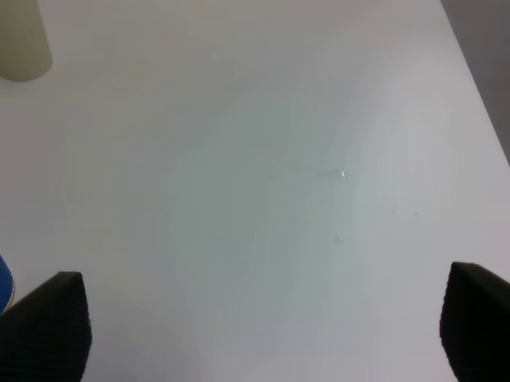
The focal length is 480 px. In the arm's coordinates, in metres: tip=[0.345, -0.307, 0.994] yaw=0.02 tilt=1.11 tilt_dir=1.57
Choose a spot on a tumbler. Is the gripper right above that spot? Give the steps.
Tumbler: pixel (20, 40)
Where the gripper would land: below the image
Error right in the image ≈ -0.196 m
Error up in the image ≈ 0.332 m
Image right, in the arm's axes = (cos(yaw), sin(yaw)) = (cos(0.02), sin(0.02)) = (1.000, 0.020)
Image up, in the arm's axes = (-sin(yaw), cos(yaw)) = (-0.020, 1.000)
Move = error right × image right + error up × image up = -0.196 × (1.000, 0.020) + 0.332 × (-0.020, 1.000) = (-0.203, 0.328) m
Goal = tip + move = (0.345, -0.307) + (-0.203, 0.328) = (0.142, 0.021) m
Distance to move = √((-0.203)² + 0.328²) = 0.386 m
Lined up (within 0.02 m)? 0.386 ≥ 0.02, so no
